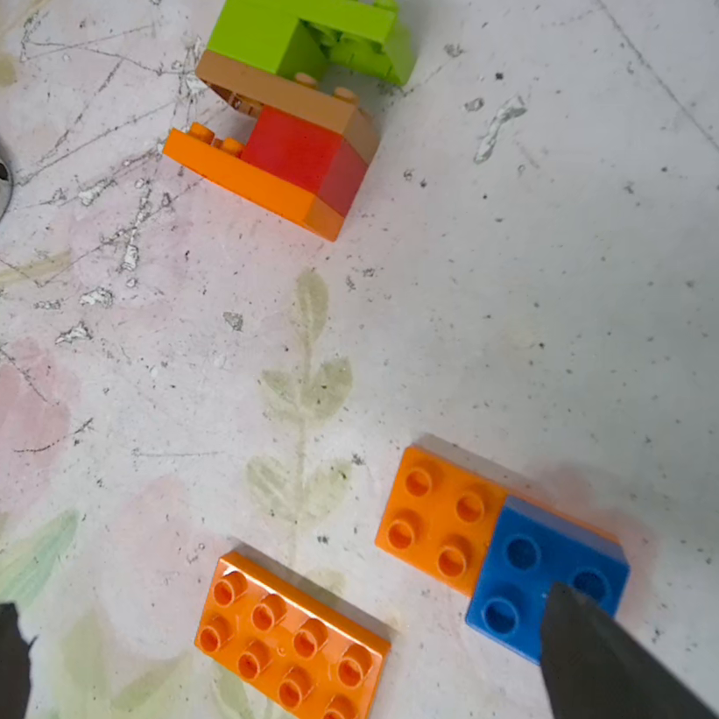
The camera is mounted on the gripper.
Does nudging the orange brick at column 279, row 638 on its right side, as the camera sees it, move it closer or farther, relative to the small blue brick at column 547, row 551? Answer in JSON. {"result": "farther"}
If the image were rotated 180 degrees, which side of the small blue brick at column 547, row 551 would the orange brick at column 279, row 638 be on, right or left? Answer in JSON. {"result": "right"}
